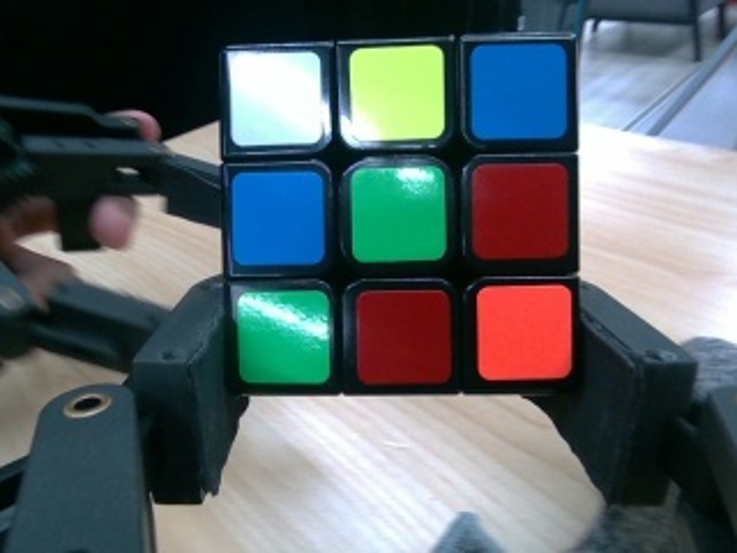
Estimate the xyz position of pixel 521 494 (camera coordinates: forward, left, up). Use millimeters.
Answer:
(195, -59, -84)

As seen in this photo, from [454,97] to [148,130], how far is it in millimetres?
172

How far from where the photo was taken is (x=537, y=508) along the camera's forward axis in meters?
0.191

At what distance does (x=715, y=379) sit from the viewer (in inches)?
9.00

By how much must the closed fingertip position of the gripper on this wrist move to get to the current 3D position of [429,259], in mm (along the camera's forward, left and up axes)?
(-30, -6, 9)

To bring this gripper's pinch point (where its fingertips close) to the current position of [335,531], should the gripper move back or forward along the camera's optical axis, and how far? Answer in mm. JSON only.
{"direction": "forward", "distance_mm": 75}

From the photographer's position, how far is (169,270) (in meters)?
0.335

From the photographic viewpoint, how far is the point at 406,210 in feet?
0.268

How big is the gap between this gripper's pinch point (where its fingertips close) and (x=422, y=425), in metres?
0.127

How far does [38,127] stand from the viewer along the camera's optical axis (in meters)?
0.180

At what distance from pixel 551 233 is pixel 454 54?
3.3 centimetres

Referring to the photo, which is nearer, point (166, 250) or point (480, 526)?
point (480, 526)

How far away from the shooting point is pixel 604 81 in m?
2.471

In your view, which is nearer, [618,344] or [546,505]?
[618,344]

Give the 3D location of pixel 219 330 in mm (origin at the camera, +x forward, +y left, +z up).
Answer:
(80, 24, -9)

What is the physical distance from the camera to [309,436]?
0.729ft

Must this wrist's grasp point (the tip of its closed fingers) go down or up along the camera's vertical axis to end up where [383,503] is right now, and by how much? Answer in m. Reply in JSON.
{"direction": "down", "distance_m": 0.082}

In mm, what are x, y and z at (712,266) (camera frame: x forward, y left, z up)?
(299, -201, 6)

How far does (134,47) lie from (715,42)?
3090 mm

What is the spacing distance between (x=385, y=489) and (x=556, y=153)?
0.160 metres

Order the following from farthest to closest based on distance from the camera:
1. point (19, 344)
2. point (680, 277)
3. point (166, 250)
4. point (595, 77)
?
point (595, 77) → point (166, 250) → point (680, 277) → point (19, 344)

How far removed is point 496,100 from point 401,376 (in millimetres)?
47

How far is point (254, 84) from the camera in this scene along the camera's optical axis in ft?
0.267

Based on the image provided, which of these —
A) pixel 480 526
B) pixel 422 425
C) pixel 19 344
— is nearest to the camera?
pixel 19 344

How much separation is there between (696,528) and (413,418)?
165mm

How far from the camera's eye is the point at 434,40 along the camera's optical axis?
3.16 inches
